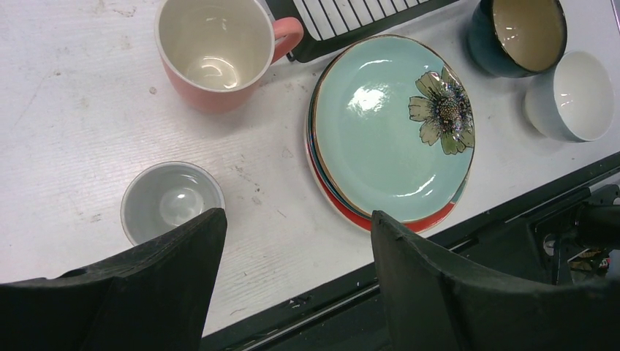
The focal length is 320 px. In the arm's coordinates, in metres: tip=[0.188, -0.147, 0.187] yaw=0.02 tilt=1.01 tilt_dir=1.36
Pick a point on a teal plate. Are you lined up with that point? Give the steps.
Teal plate: at (392, 122)
Going straight down, the gripper lands at: (244, 210)
Error right in the picture ≈ 0.159 m
Error up in the picture ≈ 0.099 m
Picture right, in the arm's axes = (cos(yaw), sin(yaw)) = (cos(0.02), sin(0.02)) = (1.000, 0.020)
Picture up, in the arm's axes = (-sin(yaw), cos(yaw)) = (-0.020, 1.000)
Move = error right × picture right + error up × picture up = 0.159 × (1.000, 0.020) + 0.099 × (-0.020, 1.000) = (0.157, 0.102) m
Goal = tip + move = (0.188, -0.147) + (0.157, 0.102) = (0.345, -0.045) m
Distance to move = √(0.157² + 0.102²) = 0.187 m
Lined up (within 0.02 m)? 0.187 ≥ 0.02, so no
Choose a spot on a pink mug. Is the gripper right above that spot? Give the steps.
Pink mug: at (216, 34)
Going straight down, the gripper lands at: (244, 210)
Error right in the picture ≈ -0.035 m
Error up in the picture ≈ 0.152 m
Picture right, in the arm's axes = (cos(yaw), sin(yaw)) = (cos(0.02), sin(0.02)) = (1.000, 0.020)
Picture up, in the arm's axes = (-sin(yaw), cos(yaw)) = (-0.020, 1.000)
Move = error right × picture right + error up × picture up = -0.035 × (1.000, 0.020) + 0.152 × (-0.020, 1.000) = (-0.038, 0.151) m
Goal = tip + move = (0.188, -0.147) + (-0.038, 0.151) = (0.150, 0.004) m
Distance to move = √((-0.038)² + 0.151²) = 0.156 m
Lined up (within 0.02 m)? 0.156 ≥ 0.02, so no
